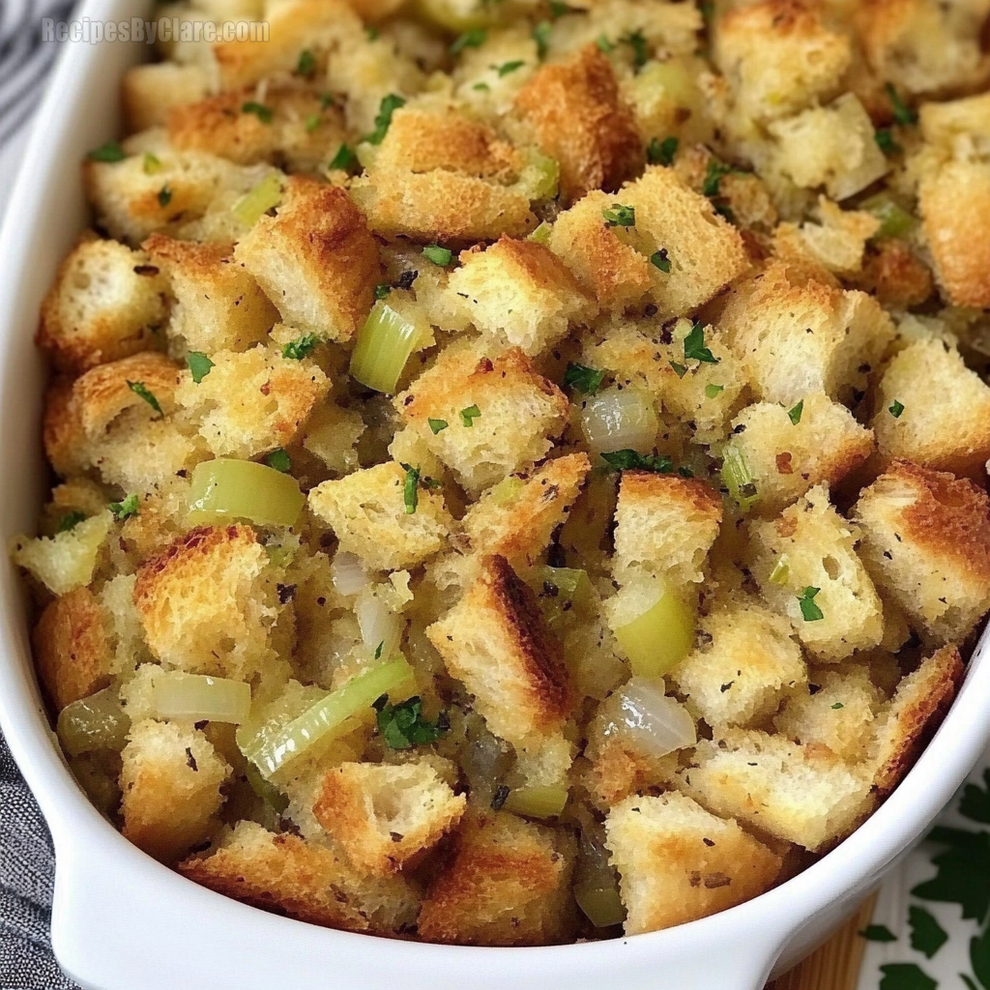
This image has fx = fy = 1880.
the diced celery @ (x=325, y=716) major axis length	3.1 cm
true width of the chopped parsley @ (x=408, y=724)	1.0 cm
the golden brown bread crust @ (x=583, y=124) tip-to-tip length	2.8 cm
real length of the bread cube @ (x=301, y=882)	4.0 cm
